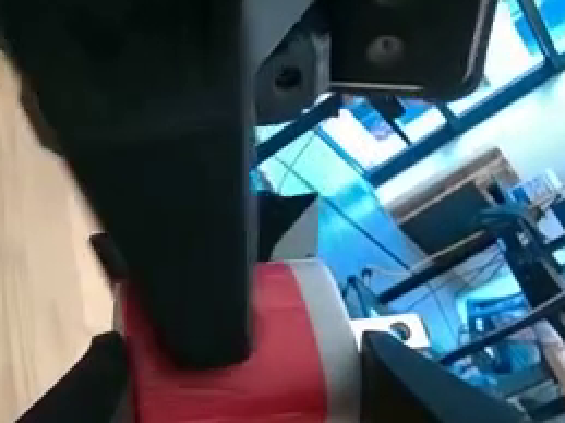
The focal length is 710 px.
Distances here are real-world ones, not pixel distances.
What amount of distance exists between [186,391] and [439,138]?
14.607ft

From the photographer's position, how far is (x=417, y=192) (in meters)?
4.44

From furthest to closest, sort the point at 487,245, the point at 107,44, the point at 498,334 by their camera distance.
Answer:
the point at 487,245
the point at 498,334
the point at 107,44

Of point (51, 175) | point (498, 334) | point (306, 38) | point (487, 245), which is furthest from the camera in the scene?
point (487, 245)

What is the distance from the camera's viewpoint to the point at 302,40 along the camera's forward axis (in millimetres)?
178

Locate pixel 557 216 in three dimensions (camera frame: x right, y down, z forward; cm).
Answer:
(119.6, 2.8, 329.0)

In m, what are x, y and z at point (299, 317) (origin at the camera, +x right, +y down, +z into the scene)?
(0.002, 0.015, 0.102)

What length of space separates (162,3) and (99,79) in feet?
0.05

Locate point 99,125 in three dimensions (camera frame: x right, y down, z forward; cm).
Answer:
(-2.5, -1.2, 9.6)

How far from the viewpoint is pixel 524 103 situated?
426.4cm

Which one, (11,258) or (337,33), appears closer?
(337,33)

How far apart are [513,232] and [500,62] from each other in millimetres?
1332

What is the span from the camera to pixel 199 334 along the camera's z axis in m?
0.09

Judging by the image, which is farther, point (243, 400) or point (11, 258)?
point (11, 258)

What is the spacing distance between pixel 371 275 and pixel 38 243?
3.83 meters

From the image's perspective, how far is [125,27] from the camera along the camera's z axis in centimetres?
10.2

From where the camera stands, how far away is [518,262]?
3.36 metres

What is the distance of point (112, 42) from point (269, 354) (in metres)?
0.05

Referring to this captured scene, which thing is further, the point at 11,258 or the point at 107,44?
the point at 11,258

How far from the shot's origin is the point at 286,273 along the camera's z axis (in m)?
0.11

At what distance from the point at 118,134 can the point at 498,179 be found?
441.5 cm

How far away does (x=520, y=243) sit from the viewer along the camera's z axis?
3.37 meters

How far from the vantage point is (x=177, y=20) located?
103 mm
